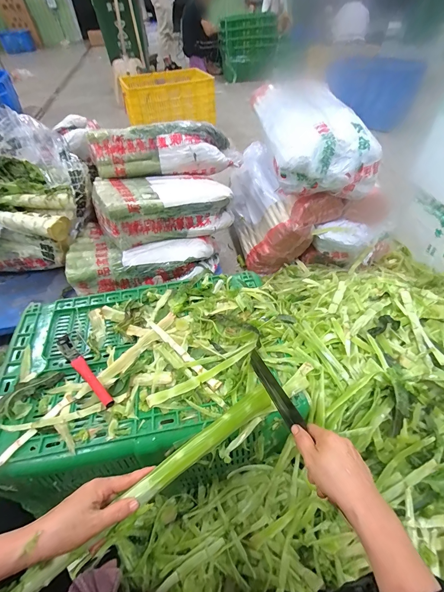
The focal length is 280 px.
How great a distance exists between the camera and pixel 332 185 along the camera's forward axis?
95.1cm

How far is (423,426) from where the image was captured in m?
0.570

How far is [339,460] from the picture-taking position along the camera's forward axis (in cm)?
33.8

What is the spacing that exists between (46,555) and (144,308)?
44.4 centimetres

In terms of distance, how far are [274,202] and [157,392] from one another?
93.5cm

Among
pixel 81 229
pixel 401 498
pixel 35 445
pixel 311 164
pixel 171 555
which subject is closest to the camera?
pixel 35 445

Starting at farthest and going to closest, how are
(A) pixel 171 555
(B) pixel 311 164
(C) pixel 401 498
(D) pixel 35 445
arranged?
(B) pixel 311 164 → (A) pixel 171 555 → (C) pixel 401 498 → (D) pixel 35 445

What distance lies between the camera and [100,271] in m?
0.919

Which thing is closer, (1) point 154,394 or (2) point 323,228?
(1) point 154,394

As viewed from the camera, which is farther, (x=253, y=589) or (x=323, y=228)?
(x=323, y=228)

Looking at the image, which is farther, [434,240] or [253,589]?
[434,240]

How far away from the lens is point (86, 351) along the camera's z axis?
0.603 m

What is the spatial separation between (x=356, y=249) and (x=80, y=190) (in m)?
1.021

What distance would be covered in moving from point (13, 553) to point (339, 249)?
117.6cm

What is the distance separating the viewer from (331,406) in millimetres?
516

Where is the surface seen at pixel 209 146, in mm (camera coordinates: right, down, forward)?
(-47, -537, 1035)

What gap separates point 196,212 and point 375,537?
885 millimetres

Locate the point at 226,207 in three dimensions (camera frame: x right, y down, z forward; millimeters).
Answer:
(17, -328, 1065)

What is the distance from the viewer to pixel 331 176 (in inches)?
36.34

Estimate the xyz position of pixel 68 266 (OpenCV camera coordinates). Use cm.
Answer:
(-48.5, -9.2, 90.0)

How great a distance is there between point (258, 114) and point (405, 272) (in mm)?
907

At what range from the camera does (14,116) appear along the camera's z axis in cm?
113.9

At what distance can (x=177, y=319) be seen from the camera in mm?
642
